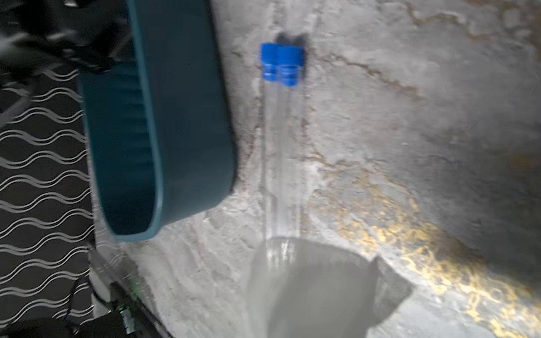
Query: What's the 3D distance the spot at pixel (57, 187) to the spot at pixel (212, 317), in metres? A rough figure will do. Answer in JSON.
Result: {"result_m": 0.56}
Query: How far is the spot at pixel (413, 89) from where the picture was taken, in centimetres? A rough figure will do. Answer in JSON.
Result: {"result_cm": 12}
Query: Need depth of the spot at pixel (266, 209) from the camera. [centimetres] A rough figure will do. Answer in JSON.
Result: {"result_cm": 21}
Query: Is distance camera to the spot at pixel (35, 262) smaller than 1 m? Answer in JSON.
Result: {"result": true}
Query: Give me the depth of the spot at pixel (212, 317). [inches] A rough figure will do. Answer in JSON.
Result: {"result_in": 12}
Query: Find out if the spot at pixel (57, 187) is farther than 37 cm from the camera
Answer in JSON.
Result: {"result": true}
